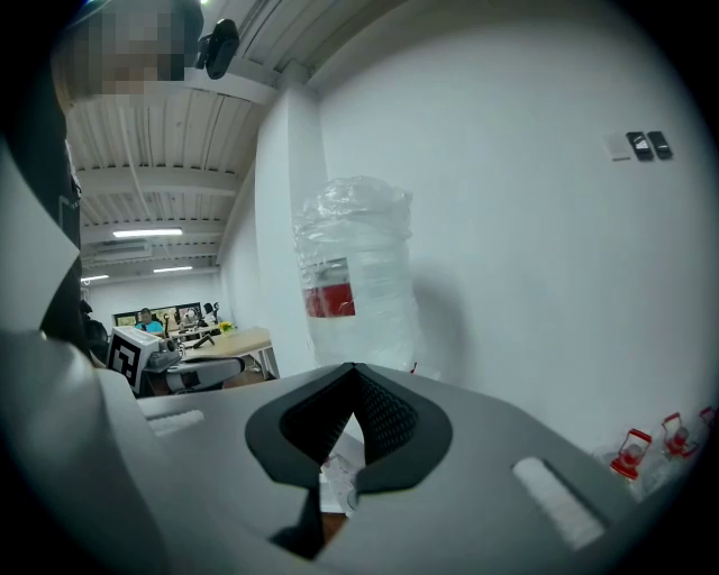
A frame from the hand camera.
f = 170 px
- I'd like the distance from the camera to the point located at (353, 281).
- It's 28.5 centimetres away.
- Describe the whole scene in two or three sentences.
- A gripper with dark, textured fingers is at the bottom of a fisheye view, facing a tall object wrapped in clear plastic with a red and white label. Behind it is a plain white wall, with some red-handled items at the lower right. On the left, a long room with ceiling lights holds tables and equipment, and part of a person with a blurred face is at the top left.
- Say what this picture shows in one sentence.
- A wide-angle view from a gripper shows its dark jaws in front of a large plastic-wrapped object by a white wall, with a bright workspace in the background.
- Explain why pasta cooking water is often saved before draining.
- Its starch helps thicken a sauce and makes it cling to the pasta.
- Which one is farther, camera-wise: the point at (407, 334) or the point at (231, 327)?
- The point at (231, 327) lies farther out.
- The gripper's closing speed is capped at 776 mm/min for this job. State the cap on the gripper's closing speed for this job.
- The closing speed is capped at 776 mm/min.
